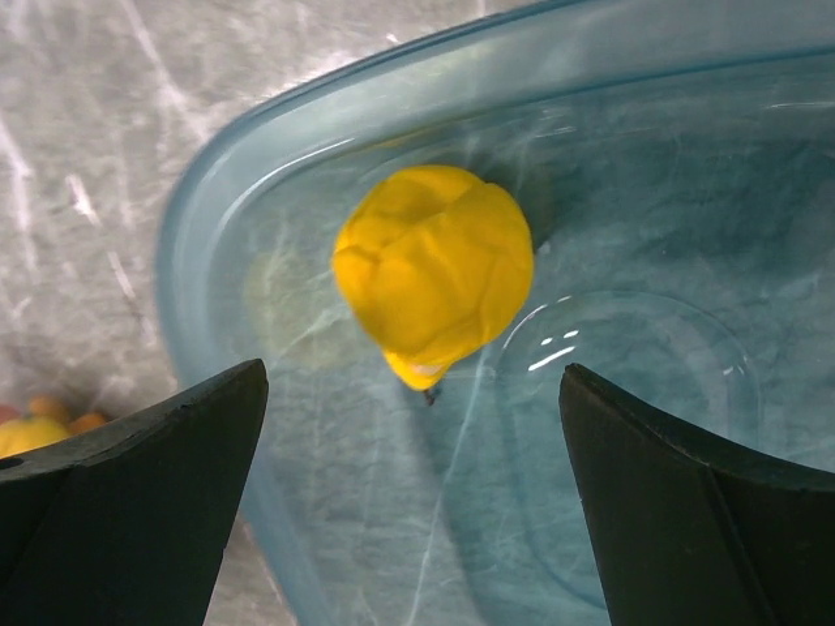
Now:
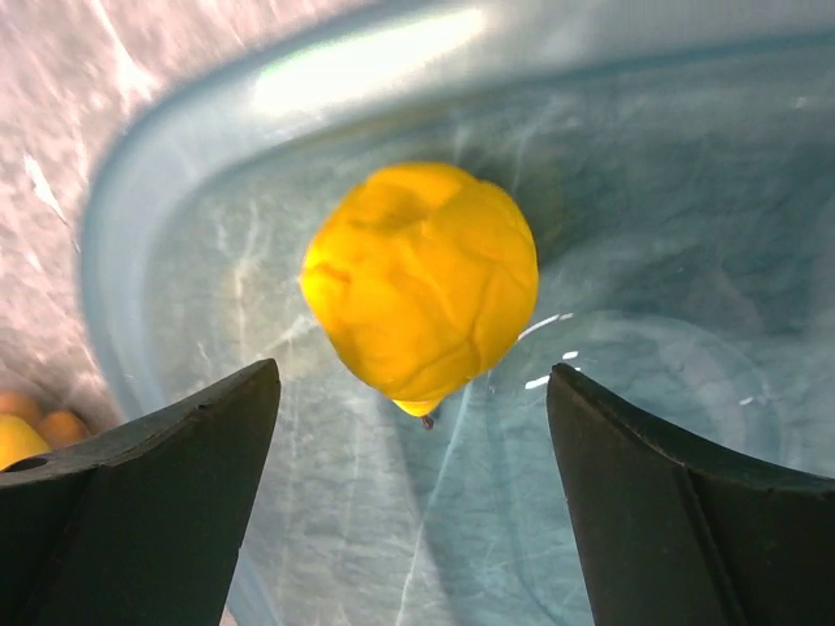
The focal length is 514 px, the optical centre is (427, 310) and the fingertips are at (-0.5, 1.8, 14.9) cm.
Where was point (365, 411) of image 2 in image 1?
[385, 396]
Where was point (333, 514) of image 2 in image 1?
[353, 498]
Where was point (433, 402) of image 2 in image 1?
[445, 366]
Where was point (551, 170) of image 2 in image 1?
[549, 169]
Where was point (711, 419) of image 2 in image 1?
[697, 384]
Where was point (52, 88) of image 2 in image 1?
[97, 111]
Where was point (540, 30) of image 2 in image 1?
[537, 56]
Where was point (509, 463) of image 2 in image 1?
[518, 437]
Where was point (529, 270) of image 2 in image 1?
[526, 256]
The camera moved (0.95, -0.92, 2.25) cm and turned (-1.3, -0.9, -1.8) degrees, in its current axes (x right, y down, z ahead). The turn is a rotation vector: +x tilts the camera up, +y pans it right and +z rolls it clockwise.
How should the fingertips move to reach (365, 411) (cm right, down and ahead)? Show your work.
Same point in image 1: (385, 396)
Lens distortion: small
Without the rotation = (385, 396) rotated by (1.3, 0.9, 1.8) degrees = (391, 383)
Disparity in y = 383 - 411 = -28 px
Pixels from centre = 383 - 310 = 73 px
Depth = (focal length · move down - pixels from centre · move ahead) / disparity = (514 · (-0.92) - 73 · 2.25) / (-28) = (-472.88 - 164.25) / (-28) = -637.13 / (-28) = 22.8 cm
Right of the camera = (x - centre x) · depth / focal length = (365 - 427) · 22.8 / 514 = -2.8 cm
Down from the camera = (y - centre y) · depth / focal length = (411 - 310) · 22.8 / 514 = 4.5 cm
Offset = (right, down, depth) - fingertips = (-2.8, 4.5, 22.8) - (-0.5, 1.8, 14.9) = (-2.3, 2.7, 7.9) cm
Would closing now pinch that exact spot? no
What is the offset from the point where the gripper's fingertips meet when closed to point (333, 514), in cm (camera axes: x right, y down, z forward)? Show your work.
Same point in image 1: (353, 498)
Lens distortion: small
Without the rotation = (353, 498) rotated by (1.3, 0.9, 1.8) degrees = (356, 482)
Disparity in y = 482 - 514 = -32 px
Pixels from centre = 482 - 310 = 172 px
Depth = (focal length · move down - pixels from centre · move ahead) / disparity = (514 · (-0.92) - 172 · 2.25) / (-32) = (-472.88 - 387) / (-32) = -859.88 / (-32) = 26.9 cm
Right of the camera = (x - centre x) · depth / focal length = (333 - 427) · 26.9 / 514 = -4.9 cm
Down from the camera = (y - centre y) · depth / focal length = (514 - 310) · 26.9 / 514 = 10.7 cm
Offset = (right, down, depth) - fingertips = (-4.9, 10.7, 26.9) - (-0.5, 1.8, 14.9) = (-4.4, 8.9, 12.0) cm
Would closing now pinch that exact spot? no
